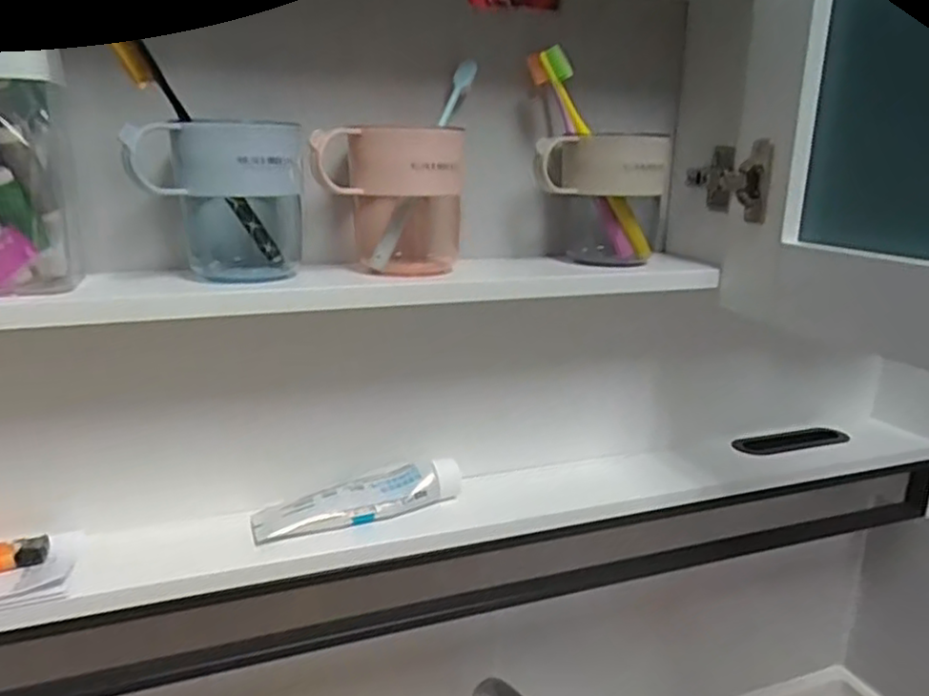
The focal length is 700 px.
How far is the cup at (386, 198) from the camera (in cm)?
50.6
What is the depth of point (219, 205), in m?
0.440
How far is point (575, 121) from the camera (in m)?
0.546
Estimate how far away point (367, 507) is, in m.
0.536
